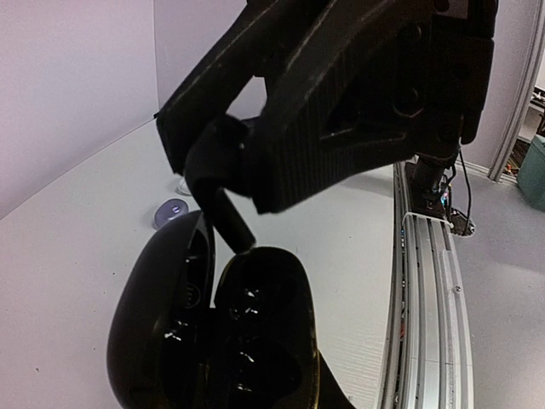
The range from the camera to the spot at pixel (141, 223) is four hundred fifty-three millimetres.
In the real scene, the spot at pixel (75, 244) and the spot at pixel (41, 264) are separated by sixty-nine millimetres, point to point.
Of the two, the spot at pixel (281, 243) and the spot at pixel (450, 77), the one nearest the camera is the spot at pixel (450, 77).
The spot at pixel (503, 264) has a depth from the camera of three hundred eighty-nine millimetres.
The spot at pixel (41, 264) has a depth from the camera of three hundred fifty-five millimetres.
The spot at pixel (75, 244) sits four hundred millimetres from the camera.
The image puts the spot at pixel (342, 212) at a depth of five hundred eight millimetres.
